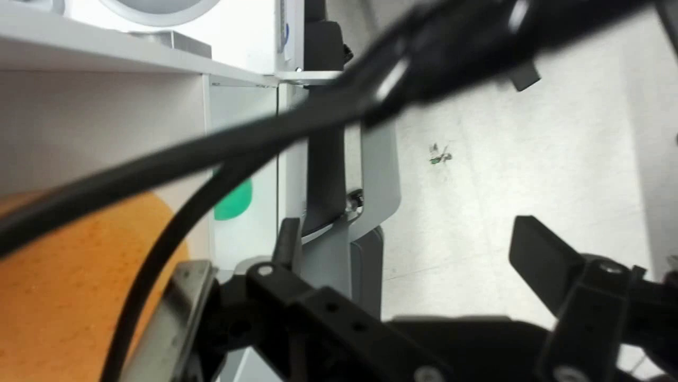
**Question:** Estimate the distance from the camera to point (455, 304).
**Answer:** 4.6 feet.

**Question:** Of point (365, 317) and point (632, 123), which has the smaller depth?
**Answer:** Point (365, 317).

**Question:** Camera-to-point (388, 244) range?
**Answer:** 4.5 feet.

**Question:** what depth is point (44, 168) at
**Answer:** 0.8 feet.

